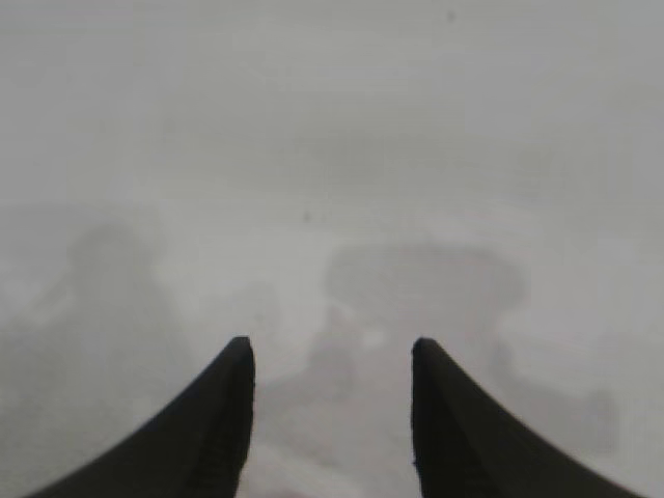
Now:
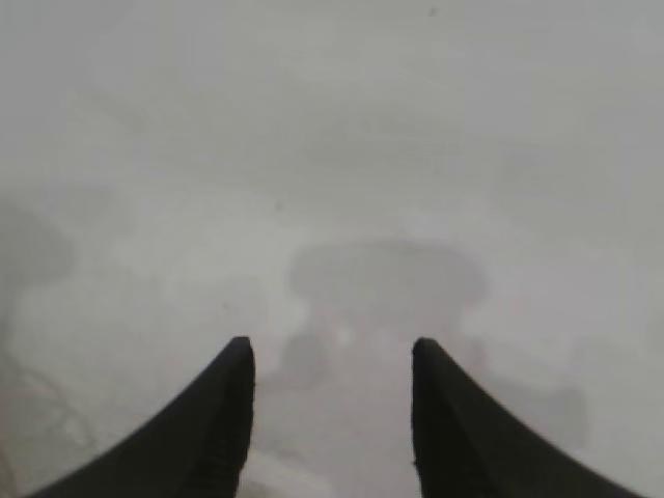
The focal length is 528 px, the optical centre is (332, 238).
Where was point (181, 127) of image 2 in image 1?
[205, 141]
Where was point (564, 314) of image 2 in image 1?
[593, 314]
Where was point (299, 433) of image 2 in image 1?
[329, 438]
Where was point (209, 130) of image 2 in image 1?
[231, 143]
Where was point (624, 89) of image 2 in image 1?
out of view
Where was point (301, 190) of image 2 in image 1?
[323, 198]
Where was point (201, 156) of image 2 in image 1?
[225, 168]
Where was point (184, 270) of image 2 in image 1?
[212, 280]
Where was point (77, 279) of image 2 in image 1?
[111, 292]
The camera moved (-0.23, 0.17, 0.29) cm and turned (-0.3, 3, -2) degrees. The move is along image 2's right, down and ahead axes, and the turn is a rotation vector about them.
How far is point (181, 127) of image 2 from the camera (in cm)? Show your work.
In image 1: (205, 141)
Lens distortion: small
Without the rotation = (205, 141) rotated by (0.3, -3, 2) degrees = (179, 132)
Shift in y = 132 - 127 = 5 px, too small to triangulate
Depth: about 26.5 cm
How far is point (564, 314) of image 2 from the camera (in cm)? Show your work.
In image 1: (593, 314)
Lens distortion: small
Without the rotation = (593, 314) rotated by (0.3, -3, 2) degrees = (557, 318)
Shift in x = 557 - 564 = -7 px, too small to triangulate
Depth: about 23.0 cm
